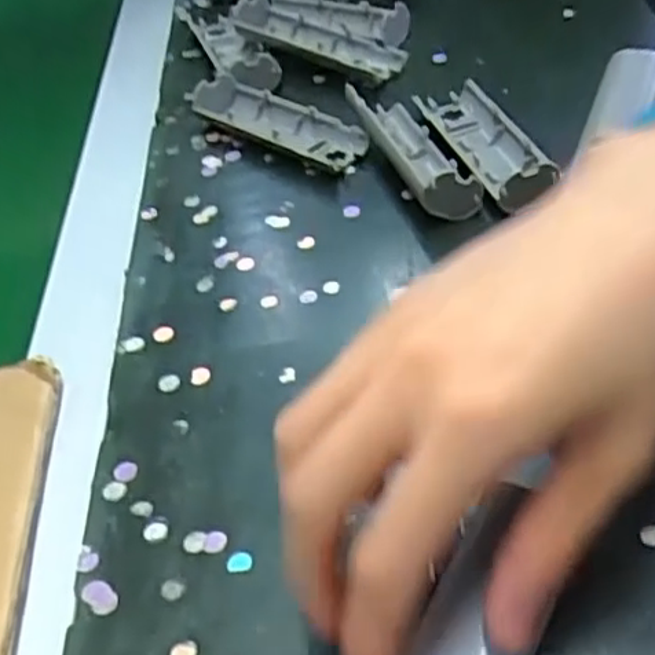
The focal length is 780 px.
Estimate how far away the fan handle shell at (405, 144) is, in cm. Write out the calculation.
Edge pixels: (345, 85), (473, 216)
True size ≈ 8.9 cm
Size in pixels = √((473 - 345)² + (216 - 85)²) = 183 px
Depth = focal length × true size / size in pixels = 780 × 8.9 / 183 = 37.9 cm
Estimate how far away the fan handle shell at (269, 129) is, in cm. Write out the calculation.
Edge pixels: (194, 89), (364, 156)
True size ≈ 9.8 cm
Size in pixels = √((364 - 194)² + (156 - 89)²) = 183 px
Depth = focal length × true size / size in pixels = 780 × 9.8 / 183 = 41.8 cm
